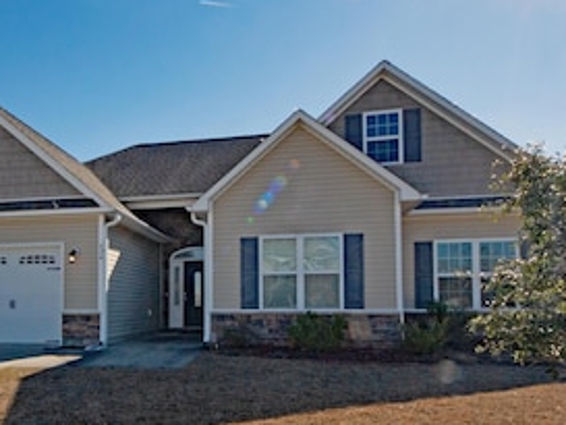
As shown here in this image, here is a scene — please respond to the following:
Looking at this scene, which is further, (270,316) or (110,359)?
(270,316)

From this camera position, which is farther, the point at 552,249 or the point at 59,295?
the point at 59,295

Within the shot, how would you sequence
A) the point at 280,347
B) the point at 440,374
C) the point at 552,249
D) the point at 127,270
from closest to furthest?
1. the point at 552,249
2. the point at 440,374
3. the point at 280,347
4. the point at 127,270

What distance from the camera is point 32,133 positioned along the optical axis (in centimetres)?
1402

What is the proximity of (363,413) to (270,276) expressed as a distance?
20.2ft

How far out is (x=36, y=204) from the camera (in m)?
12.9

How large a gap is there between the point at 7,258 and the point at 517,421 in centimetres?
1142

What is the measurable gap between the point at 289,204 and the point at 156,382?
19.0 ft

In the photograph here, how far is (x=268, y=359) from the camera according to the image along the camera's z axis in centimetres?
1077

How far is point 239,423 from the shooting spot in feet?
20.0

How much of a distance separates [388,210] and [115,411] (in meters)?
8.02

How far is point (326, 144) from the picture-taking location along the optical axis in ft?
42.5

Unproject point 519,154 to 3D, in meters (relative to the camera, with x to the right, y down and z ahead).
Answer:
(2.13, -0.50, 5.61)

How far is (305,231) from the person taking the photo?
1275cm

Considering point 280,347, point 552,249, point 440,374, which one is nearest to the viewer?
point 552,249

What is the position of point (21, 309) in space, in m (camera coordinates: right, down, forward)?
(-6.44, 2.38, 12.65)

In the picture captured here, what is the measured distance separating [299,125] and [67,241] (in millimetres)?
6128

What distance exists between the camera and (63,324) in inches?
491

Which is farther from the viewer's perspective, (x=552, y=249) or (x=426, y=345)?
(x=426, y=345)

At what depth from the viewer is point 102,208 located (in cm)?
1255

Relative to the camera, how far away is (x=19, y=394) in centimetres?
704

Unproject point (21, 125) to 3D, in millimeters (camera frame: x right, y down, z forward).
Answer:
(-6979, -2319, 14149)

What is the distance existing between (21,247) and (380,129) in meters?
9.68
